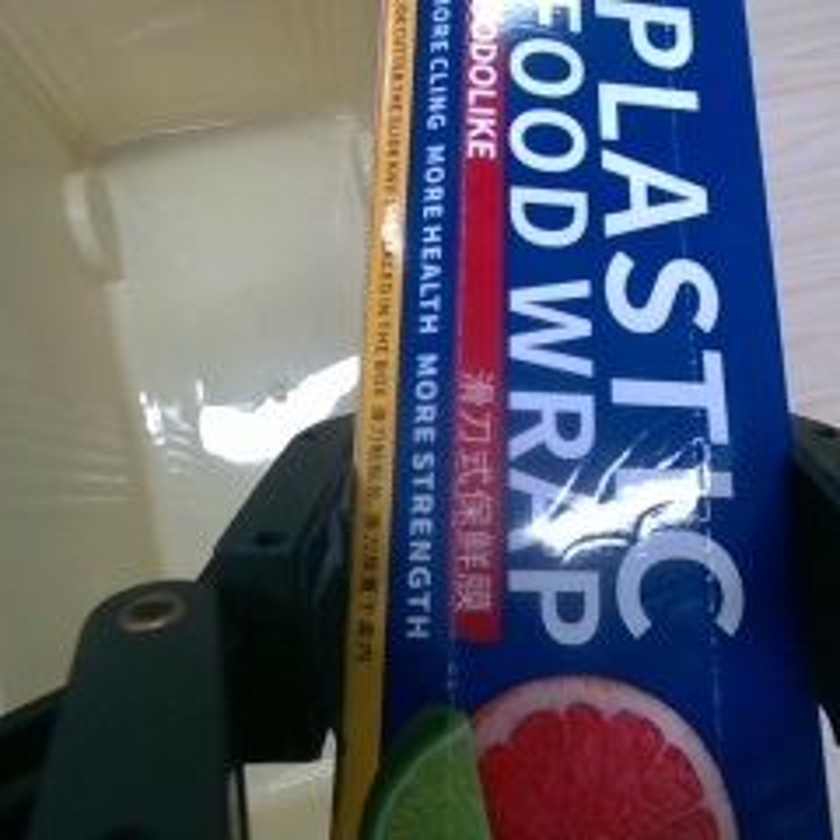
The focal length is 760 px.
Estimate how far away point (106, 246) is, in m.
0.356
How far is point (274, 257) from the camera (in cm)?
38.0
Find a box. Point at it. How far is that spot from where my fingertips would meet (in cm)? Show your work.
Where the fingertips would meet: at (555, 470), depth: about 11.4 cm
Box: at (579, 705), depth: about 8.1 cm
Forward = object depth - fingertip depth = 8.1 - 11.4 = -3.3 cm
Right of the fingertips: about 0.0 cm
Down from the fingertips: about 2.3 cm
Straight-line distance = sqrt(forward^2 + right^2 + down^2) = sqrt((-3.3)^2 + 0.0^2 + 2.3^2) = 4.0 cm
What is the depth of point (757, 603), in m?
0.087
